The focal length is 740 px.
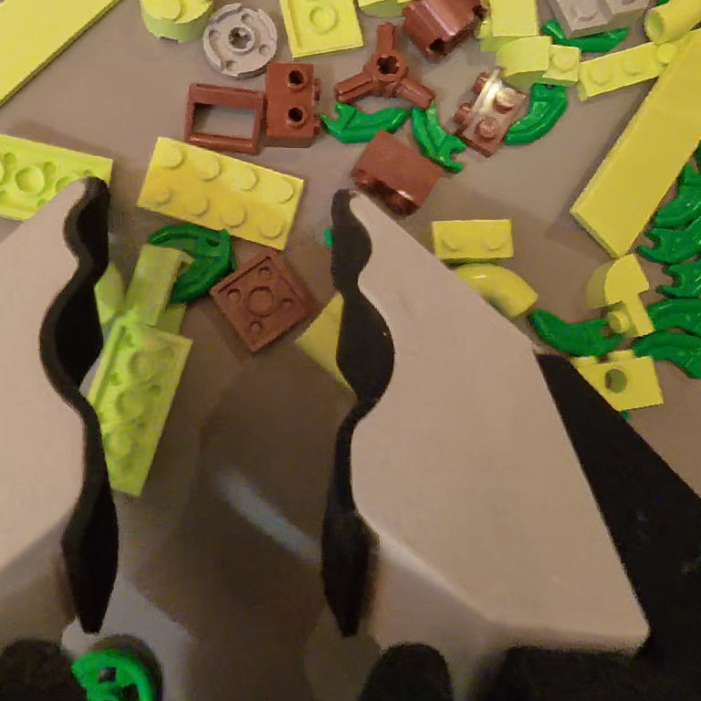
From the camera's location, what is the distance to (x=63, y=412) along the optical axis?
0.266 ft

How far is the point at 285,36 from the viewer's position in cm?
15.7

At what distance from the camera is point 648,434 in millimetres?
169

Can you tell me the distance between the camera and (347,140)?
15.6 cm

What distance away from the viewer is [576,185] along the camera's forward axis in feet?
0.554

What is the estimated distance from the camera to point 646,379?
0.161 m

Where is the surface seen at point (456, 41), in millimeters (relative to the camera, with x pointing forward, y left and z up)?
(158, -22, 68)

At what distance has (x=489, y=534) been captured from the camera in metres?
0.077

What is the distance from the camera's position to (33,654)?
6.0cm

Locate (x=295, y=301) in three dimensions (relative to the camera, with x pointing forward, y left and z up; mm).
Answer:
(150, 13, 11)

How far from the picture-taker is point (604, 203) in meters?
0.163

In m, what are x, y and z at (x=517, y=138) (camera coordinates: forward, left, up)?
(0.164, -0.035, 0.048)
